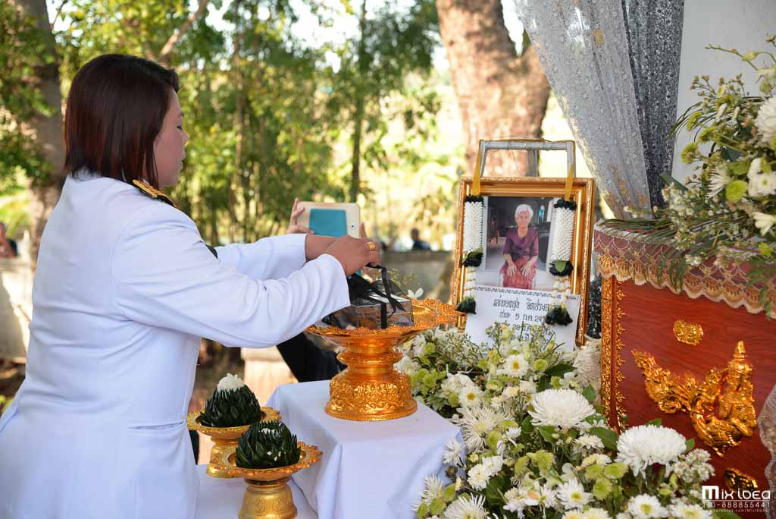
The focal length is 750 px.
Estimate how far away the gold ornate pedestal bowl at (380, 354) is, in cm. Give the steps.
Endpoints: (326, 412), (454, 306)
True size ≈ 39.9 cm
Size in pixels = √((454 - 326)² + (412 - 306)²) = 166 px
Distance from the camera = focal length · true size / size in pixels = 750 · 39.9 / 166 = 180.3 cm
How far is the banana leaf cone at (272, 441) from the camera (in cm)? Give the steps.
Endpoints: (235, 448), (300, 448)
True size ≈ 13.8 cm
Size in pixels = 300 - 235 = 65 px
Distance from the camera = focal length · true size / size in pixels = 750 · 13.8 / 65 = 159.2 cm
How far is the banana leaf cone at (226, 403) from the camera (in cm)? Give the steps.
Endpoints: (198, 418), (261, 410)
True size ≈ 16.3 cm
Size in pixels = √((261 - 198)² + (418 - 410)²) = 64 px
Distance from the camera = focal length · true size / size in pixels = 750 · 16.3 / 64 = 191.0 cm
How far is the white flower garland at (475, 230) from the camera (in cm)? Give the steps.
Endpoints: (475, 201), (472, 252)
True size ≈ 17.0 cm
Size in pixels = √((475 - 472)² + (252 - 201)²) = 51 px
Distance from the camera = focal length · true size / size in pixels = 750 · 17.0 / 51 = 250.0 cm
